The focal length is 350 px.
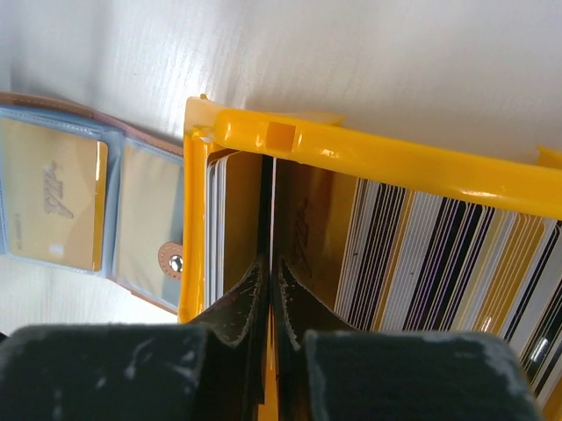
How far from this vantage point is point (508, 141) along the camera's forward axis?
0.453 feet

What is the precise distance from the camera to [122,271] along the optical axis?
0.212 meters

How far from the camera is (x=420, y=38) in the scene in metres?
0.137

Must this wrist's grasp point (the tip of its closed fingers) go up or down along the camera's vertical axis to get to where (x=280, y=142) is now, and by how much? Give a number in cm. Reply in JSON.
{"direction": "up", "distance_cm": 3.8}

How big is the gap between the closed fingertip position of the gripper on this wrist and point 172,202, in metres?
0.069

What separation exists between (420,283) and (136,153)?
153 mm

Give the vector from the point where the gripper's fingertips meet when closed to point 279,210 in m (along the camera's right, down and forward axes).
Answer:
(0.003, -0.022, 0.006)

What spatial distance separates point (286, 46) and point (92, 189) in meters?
0.131

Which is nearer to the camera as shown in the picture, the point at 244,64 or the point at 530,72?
the point at 530,72

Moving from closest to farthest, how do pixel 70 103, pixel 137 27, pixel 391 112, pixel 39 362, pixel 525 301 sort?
1. pixel 39 362
2. pixel 525 301
3. pixel 391 112
4. pixel 137 27
5. pixel 70 103

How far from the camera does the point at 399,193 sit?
0.383 feet

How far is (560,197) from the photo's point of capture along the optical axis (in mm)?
73

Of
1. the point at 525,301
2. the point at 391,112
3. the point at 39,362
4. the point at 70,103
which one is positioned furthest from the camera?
the point at 70,103

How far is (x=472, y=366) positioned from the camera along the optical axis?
3.2cm

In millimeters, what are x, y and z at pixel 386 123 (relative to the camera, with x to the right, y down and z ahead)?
(46, -39, 150)

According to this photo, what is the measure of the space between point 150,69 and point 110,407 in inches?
7.05

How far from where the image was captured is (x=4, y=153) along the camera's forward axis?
182 millimetres

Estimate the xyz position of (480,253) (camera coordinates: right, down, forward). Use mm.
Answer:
(68, 13, 116)

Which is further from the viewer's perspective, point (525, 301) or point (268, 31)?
point (268, 31)

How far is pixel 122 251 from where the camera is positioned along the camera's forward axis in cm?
20.6

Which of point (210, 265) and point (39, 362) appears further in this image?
point (210, 265)

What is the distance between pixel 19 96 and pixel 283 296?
190mm

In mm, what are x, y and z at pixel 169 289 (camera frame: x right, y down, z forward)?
(-65, 45, 202)

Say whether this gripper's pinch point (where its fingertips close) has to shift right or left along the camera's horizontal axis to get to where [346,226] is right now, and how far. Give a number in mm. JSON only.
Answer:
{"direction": "right", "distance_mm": 28}

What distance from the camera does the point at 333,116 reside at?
148mm

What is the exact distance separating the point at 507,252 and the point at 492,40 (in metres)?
0.081

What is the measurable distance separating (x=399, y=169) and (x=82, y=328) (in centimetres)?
7.0
